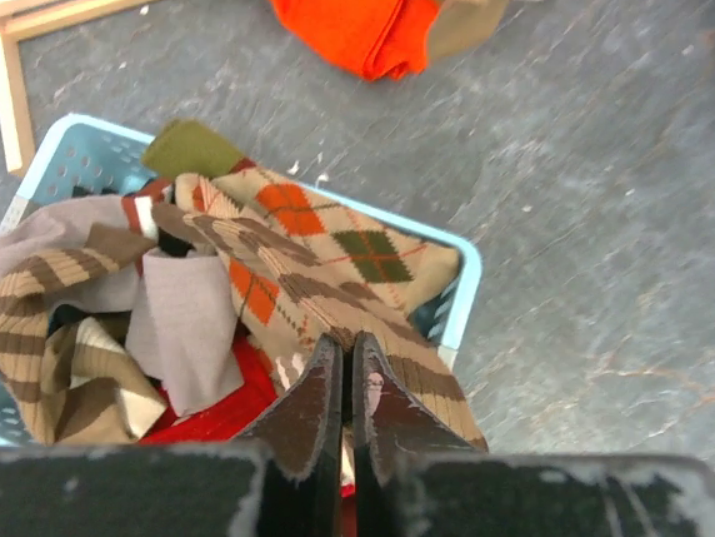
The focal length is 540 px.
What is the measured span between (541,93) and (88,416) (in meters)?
0.40

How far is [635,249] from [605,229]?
0.085 feet

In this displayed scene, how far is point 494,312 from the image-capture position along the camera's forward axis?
0.40 metres

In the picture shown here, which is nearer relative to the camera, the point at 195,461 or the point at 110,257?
the point at 195,461

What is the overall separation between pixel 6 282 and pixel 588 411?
375 millimetres

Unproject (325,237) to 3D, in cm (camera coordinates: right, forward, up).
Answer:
(-1.9, 32.3, 1.8)

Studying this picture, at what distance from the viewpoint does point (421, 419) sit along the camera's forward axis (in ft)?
0.29

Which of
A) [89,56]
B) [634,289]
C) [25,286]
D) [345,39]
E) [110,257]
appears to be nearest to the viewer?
[25,286]

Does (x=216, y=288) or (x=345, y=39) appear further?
(x=345, y=39)

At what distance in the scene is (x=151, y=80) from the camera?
0.46 m

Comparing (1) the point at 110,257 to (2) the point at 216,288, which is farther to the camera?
(1) the point at 110,257

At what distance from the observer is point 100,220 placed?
35.9 centimetres

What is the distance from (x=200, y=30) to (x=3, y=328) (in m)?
0.30

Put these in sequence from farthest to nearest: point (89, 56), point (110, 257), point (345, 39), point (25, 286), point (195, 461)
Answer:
1. point (89, 56)
2. point (345, 39)
3. point (110, 257)
4. point (25, 286)
5. point (195, 461)

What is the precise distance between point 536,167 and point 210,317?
27.5 cm

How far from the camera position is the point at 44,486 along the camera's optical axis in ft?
0.10

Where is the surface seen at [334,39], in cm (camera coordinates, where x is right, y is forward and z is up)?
(-1.9, 43.6, 18.3)

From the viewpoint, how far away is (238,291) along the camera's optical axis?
0.29 m

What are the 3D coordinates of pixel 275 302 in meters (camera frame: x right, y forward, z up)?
(-0.043, 0.286, -0.018)

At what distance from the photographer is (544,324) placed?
0.39 metres

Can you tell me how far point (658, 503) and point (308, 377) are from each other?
8.3cm

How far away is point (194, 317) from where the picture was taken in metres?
0.29

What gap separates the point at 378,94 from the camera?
442mm
